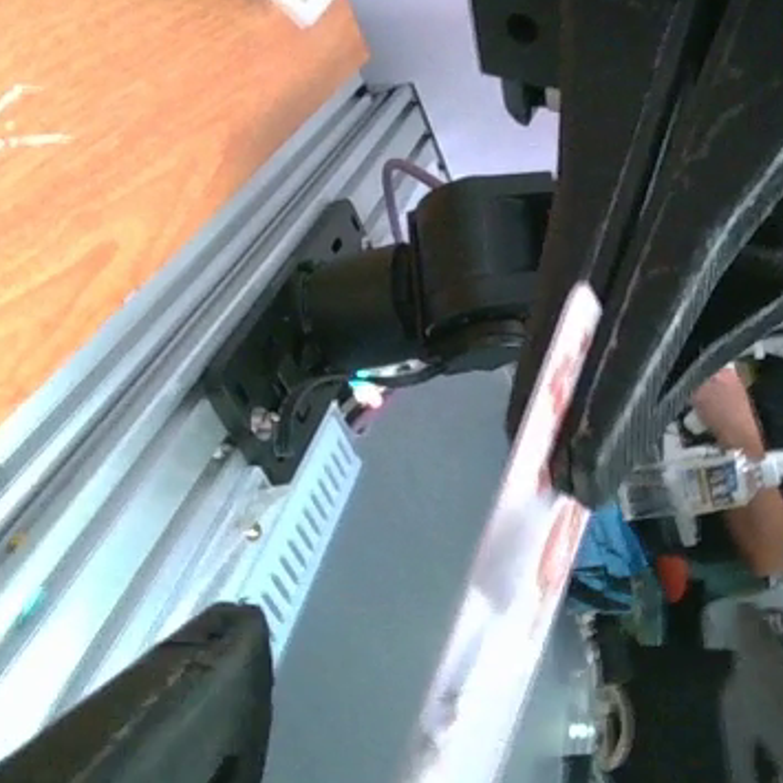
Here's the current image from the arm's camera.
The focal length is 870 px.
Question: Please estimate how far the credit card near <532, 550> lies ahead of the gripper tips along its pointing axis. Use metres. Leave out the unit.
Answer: 0.006

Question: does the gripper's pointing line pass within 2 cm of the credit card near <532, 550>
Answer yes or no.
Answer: yes

